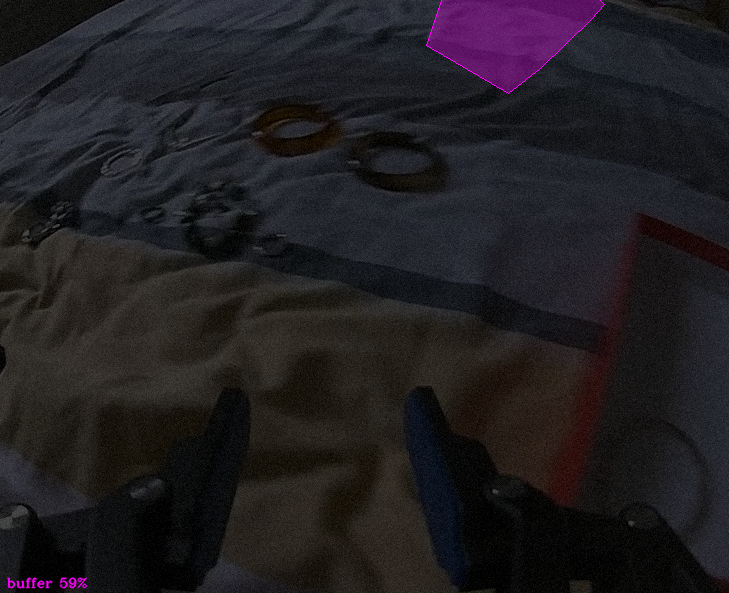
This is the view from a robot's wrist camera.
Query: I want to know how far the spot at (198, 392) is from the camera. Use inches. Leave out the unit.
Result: 8.4
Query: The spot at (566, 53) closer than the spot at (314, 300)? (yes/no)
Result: no
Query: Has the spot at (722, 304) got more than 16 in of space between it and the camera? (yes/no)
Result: no
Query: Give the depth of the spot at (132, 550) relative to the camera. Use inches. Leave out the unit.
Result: 2.2
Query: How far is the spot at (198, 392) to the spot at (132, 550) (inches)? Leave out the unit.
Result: 6.4
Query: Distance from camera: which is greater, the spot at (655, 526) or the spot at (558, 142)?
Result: spot at (558, 142)
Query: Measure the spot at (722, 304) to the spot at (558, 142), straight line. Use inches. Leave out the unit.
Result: 8.3
